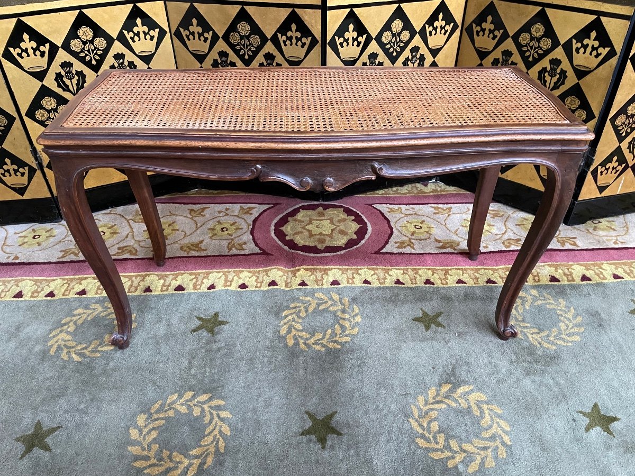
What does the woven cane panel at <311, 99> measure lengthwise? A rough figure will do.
approximately 0.9 m
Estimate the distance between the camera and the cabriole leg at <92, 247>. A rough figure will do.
approximately 1.3 m
